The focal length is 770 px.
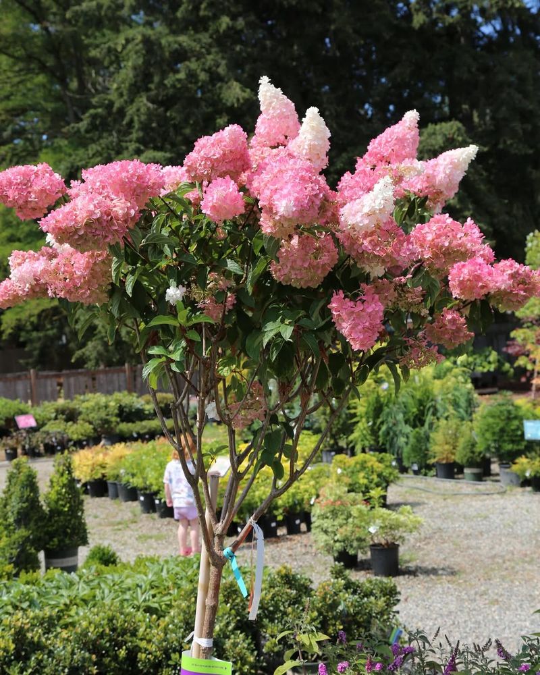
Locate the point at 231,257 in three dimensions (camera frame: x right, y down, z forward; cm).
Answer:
(-11, -23, 223)

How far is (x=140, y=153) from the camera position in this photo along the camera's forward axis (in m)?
20.1

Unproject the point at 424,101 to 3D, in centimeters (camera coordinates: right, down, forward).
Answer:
(442, -676, 2206)

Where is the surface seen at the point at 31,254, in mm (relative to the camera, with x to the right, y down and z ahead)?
(-695, -241, 2242)

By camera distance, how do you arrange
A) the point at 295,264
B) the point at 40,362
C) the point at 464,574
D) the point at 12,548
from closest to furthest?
1. the point at 295,264
2. the point at 12,548
3. the point at 464,574
4. the point at 40,362

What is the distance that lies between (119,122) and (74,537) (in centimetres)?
1818

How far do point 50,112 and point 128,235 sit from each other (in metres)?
26.7

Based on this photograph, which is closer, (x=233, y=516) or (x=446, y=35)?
(x=233, y=516)

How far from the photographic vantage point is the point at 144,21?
22.0 meters

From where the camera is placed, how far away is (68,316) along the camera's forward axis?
2.46 meters

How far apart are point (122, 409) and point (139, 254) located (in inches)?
585

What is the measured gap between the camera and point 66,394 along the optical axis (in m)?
19.9

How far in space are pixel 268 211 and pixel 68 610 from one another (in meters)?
2.99

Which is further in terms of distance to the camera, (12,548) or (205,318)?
(12,548)

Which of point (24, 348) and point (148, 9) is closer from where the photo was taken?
point (148, 9)

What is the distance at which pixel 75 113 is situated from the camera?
26.9 metres

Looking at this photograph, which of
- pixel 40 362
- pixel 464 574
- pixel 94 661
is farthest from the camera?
pixel 40 362

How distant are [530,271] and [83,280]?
1.21 meters

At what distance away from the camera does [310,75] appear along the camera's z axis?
71.7 ft

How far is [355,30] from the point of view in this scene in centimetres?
2155

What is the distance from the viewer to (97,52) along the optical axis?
2220 cm

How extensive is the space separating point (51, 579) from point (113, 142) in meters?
18.4

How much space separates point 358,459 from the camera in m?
8.18
